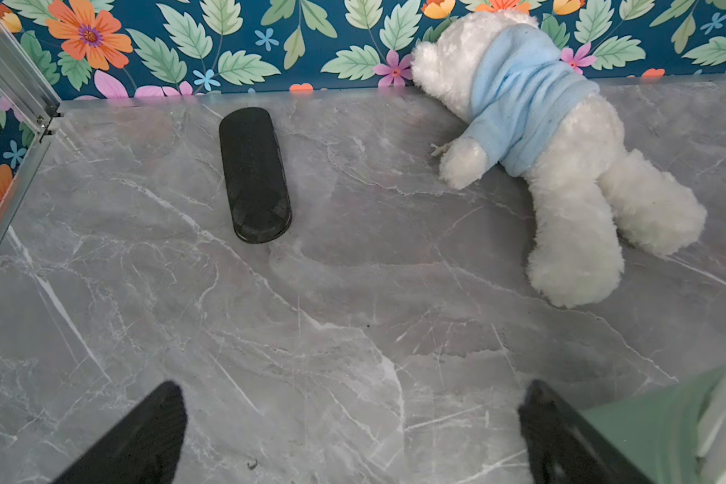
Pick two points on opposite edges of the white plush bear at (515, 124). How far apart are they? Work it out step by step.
True size ≈ 25.6 cm
Opposite edges: (440, 36), (620, 247)
Apparent size = √((620 − 440)² + (247 − 36)²) = 277 px
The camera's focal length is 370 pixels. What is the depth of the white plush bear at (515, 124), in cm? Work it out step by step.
Depth = focal length × true size ÷ apparent size = 370 × 25.6 ÷ 277 = 34.2 cm
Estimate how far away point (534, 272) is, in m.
0.332
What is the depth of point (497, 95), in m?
0.369
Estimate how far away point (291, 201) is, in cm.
40.6
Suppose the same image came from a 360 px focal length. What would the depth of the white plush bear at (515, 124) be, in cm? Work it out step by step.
Depth = focal length × true size ÷ apparent size = 360 × 25.6 ÷ 277 = 33.3 cm
